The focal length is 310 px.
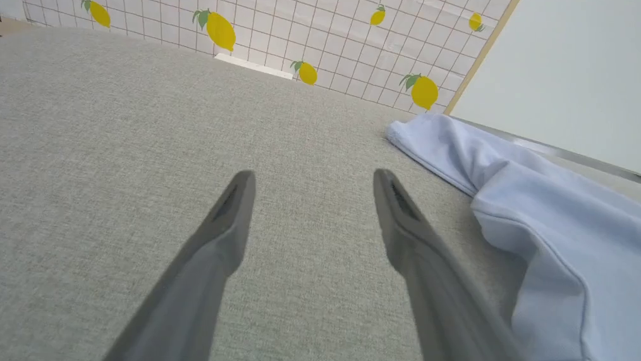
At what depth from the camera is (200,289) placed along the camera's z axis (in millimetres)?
70

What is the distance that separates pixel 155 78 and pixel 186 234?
0.188 metres

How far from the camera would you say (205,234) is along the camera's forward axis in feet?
0.268

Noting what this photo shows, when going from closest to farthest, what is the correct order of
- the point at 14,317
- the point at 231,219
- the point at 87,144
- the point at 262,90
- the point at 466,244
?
the point at 231,219 → the point at 14,317 → the point at 87,144 → the point at 466,244 → the point at 262,90

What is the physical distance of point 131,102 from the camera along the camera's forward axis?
243 mm

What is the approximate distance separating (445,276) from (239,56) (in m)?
0.900

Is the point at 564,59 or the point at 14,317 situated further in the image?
the point at 564,59

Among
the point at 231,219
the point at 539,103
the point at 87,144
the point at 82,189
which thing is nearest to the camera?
the point at 231,219

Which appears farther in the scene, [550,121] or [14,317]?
[550,121]

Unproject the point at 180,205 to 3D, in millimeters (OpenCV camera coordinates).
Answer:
(-85, 15, 184)

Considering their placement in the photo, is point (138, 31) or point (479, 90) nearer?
point (138, 31)

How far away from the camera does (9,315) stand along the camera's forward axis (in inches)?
4.81

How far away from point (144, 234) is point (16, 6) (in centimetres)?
112.1

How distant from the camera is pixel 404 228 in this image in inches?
3.41

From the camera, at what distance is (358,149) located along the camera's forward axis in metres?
0.281

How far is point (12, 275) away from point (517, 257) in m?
0.304

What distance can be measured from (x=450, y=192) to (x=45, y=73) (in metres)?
0.371

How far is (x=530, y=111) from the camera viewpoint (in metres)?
1.120

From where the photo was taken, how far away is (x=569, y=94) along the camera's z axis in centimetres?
107.0

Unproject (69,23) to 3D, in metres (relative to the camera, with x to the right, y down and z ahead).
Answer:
(-0.726, -0.451, 0.800)

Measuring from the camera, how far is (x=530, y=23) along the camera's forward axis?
920 millimetres

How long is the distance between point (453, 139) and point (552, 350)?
0.195 metres

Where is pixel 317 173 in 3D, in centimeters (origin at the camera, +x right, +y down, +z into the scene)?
(-0.3, -0.6, 23.9)
